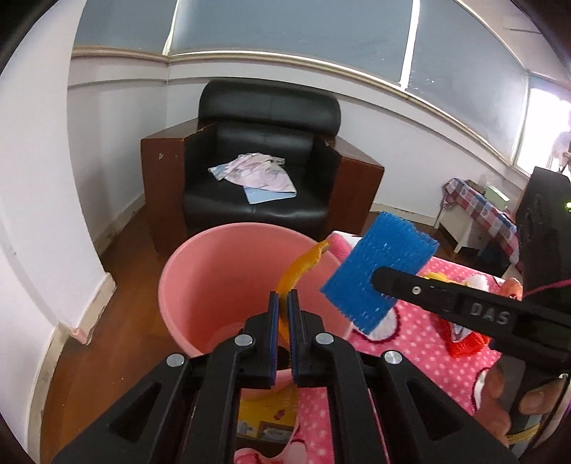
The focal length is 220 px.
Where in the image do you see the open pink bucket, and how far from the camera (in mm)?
(199,272), 292 mm

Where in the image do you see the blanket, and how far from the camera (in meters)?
[410,342], 0.234 meters

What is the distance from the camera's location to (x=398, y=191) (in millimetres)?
1583

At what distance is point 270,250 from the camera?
33.0cm

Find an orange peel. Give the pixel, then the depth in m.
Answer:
(303, 265), 0.134 m

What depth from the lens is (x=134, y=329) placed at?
606 mm

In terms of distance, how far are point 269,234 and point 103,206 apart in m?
1.053

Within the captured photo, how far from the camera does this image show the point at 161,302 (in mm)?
188

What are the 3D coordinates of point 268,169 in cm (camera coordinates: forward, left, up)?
(90.8, 6.8, 31.3)

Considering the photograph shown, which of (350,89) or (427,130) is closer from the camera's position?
(350,89)

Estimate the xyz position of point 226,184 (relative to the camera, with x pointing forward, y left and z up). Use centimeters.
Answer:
(80.0, 21.8, 22.0)

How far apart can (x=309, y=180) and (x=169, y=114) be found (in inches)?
43.05

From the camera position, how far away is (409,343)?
0.768 feet

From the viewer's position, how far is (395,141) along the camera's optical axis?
1330 mm

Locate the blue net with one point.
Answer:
(380, 247)

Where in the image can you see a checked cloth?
[478, 207]

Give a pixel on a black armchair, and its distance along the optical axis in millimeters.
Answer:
(263, 171), 873 millimeters

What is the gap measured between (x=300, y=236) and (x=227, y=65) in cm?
131.4

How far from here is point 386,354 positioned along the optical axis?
6.7cm

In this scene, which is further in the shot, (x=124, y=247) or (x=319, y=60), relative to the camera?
(x=319, y=60)

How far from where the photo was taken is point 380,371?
0.064 metres

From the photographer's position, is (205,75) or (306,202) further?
(205,75)

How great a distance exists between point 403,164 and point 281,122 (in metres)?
0.990
